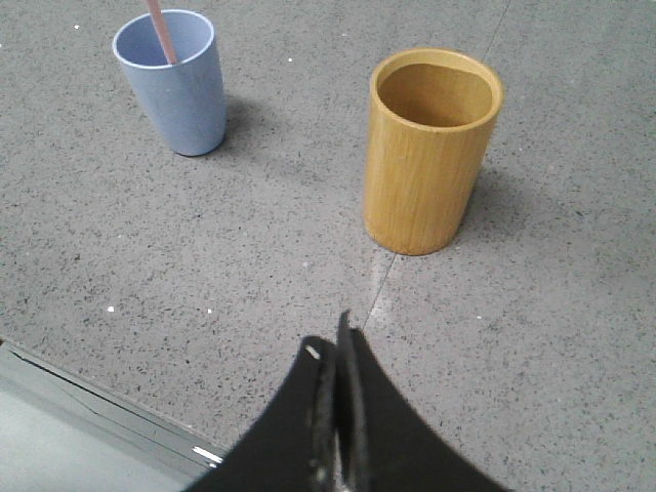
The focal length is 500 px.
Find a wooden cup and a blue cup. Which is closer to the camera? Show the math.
Wooden cup: pixel (436, 97), depth ≈ 35.7 cm
Blue cup: pixel (180, 94), depth ≈ 39.4 cm
Depths: 35.7 < 39.4
Closer: wooden cup
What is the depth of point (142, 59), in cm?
42.0
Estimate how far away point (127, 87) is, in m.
0.529
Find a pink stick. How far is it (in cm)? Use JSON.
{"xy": [160, 17], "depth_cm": 34.7}
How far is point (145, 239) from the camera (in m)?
0.413
